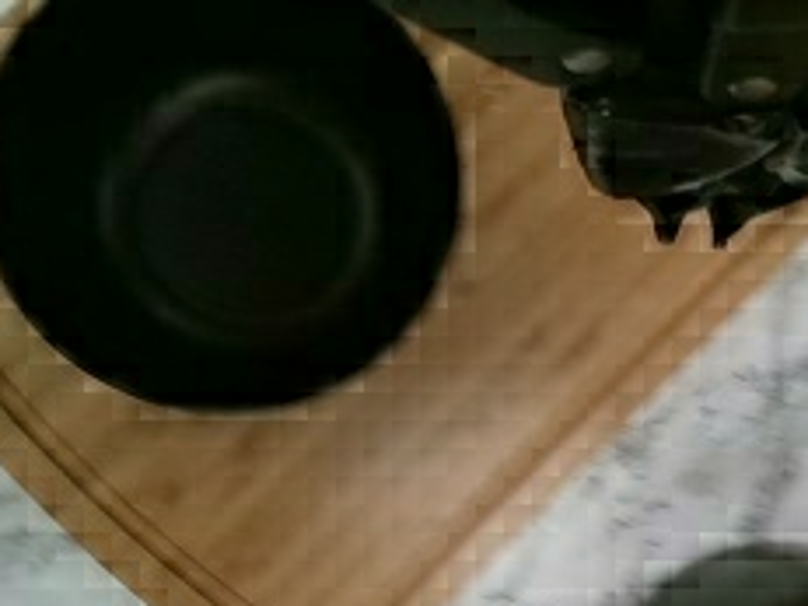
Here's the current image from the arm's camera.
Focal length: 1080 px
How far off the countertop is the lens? 0.467 metres
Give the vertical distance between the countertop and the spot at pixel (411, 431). 0.019 metres
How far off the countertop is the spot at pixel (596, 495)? 0.000 metres
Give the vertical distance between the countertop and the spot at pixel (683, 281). 0.019 metres
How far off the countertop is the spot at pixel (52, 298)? 0.072 metres
